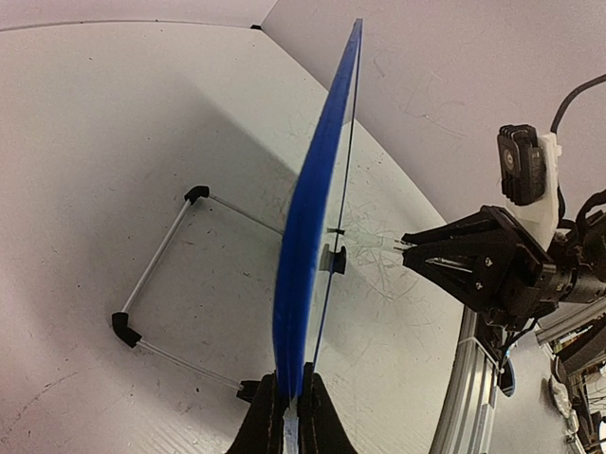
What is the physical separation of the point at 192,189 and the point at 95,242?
107 mm

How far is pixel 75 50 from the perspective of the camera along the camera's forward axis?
0.29 meters

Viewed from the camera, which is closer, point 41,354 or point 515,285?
point 41,354

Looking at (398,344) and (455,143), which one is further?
(455,143)

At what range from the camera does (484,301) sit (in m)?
0.22

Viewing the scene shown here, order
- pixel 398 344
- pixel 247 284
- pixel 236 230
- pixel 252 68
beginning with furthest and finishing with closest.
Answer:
pixel 252 68, pixel 398 344, pixel 236 230, pixel 247 284

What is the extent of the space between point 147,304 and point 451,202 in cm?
63.1

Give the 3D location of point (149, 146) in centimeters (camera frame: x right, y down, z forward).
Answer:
(-15.3, -8.0, 29.0)

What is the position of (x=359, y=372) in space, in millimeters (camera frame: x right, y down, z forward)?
(56, 142, 293)

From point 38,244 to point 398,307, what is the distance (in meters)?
0.38

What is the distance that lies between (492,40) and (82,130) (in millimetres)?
686

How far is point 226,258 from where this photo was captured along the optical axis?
0.907ft

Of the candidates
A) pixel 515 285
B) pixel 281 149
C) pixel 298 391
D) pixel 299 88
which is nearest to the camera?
pixel 298 391

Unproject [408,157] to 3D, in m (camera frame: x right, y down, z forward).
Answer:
(0.228, -0.148, 0.662)

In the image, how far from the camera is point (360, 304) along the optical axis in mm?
348

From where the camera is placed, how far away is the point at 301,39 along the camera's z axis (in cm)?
67.2

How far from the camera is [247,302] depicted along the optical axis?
0.27 metres

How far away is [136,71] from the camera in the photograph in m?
0.34

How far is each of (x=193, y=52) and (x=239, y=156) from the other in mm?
231

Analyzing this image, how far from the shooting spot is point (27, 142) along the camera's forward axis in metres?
0.20

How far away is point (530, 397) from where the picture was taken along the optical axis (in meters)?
0.48

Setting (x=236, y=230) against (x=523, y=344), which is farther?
(x=523, y=344)

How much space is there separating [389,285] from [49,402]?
14.78 inches
